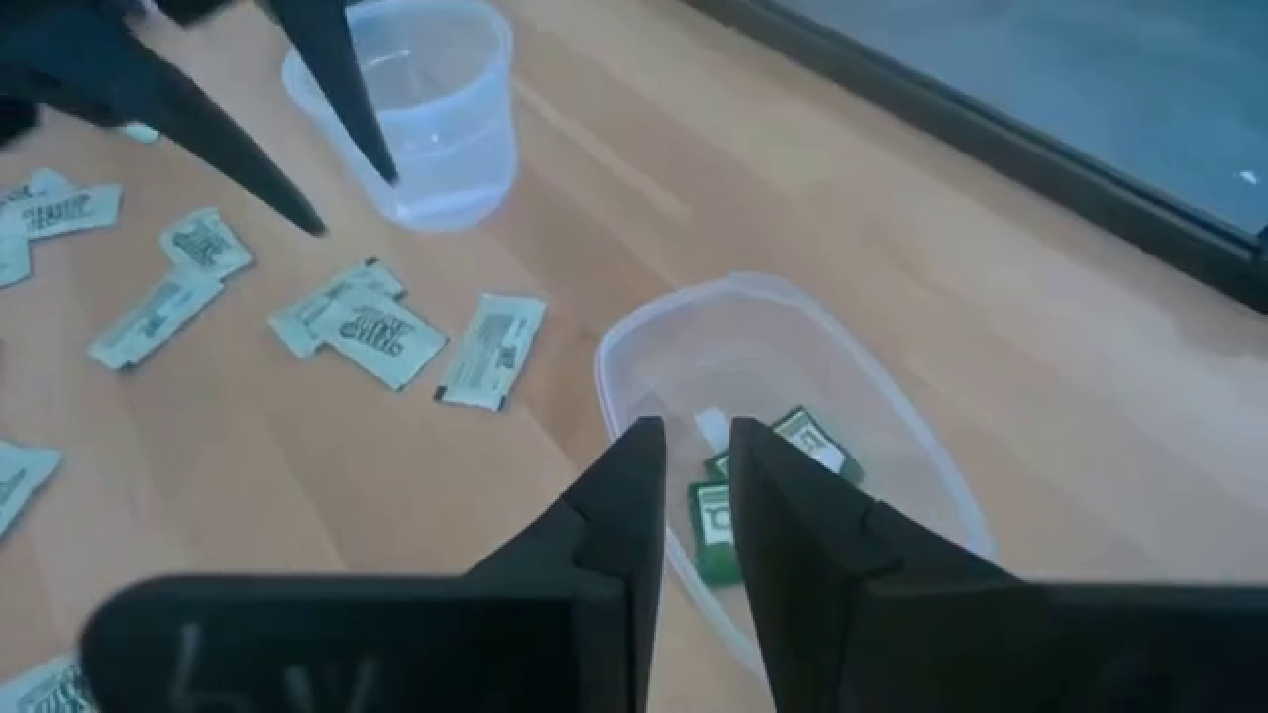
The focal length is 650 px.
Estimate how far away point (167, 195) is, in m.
0.39
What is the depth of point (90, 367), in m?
0.31
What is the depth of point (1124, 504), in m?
0.25
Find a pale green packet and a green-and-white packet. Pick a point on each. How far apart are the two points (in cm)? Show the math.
Pale green packet: at (205, 248), depth ≈ 35.7 cm
Green-and-white packet: at (478, 383), depth ≈ 29.9 cm
Offset across the image ≈ 18.3 cm
Depth offset = 35.7 − 29.9 = 5.8 cm
Distance = √(offset across the image² + depth offset²) = √(18.3² + 5.8²) = 19.2 cm
